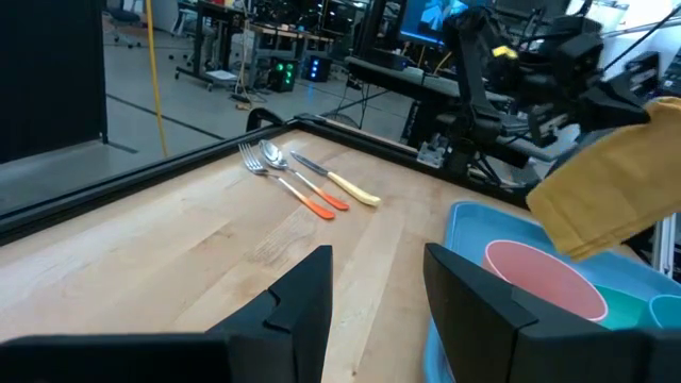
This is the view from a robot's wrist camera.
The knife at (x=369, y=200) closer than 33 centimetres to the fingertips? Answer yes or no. no
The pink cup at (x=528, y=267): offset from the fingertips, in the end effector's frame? right: 13.9 centimetres / down: 9.4 centimetres / forward: 14.5 centimetres
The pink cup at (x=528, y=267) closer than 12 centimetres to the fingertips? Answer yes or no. no
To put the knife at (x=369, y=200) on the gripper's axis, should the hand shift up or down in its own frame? down
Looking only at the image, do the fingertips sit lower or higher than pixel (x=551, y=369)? higher
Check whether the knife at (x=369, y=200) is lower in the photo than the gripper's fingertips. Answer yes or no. no
